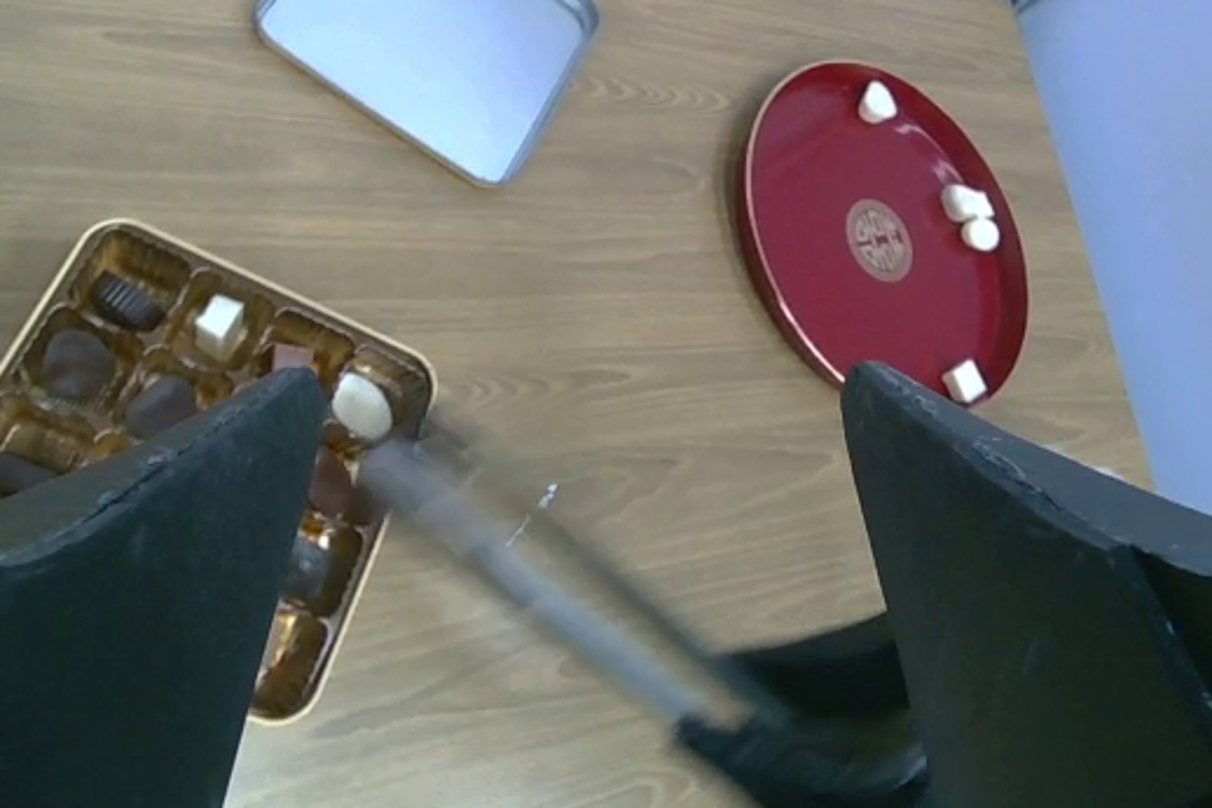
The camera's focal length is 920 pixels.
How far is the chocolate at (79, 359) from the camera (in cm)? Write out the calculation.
Physical size ≈ 3.1 cm
Edge pixels: (69, 400), (86, 334)
Size in the image = √((86 − 69)² + (400 − 334)²) = 68 px
Distance from the camera = focal length × physical size / size in the image = 920 × 3.1 / 68 = 41.9 cm
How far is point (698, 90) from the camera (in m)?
0.708
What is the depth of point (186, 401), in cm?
43.9
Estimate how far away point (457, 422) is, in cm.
53.1
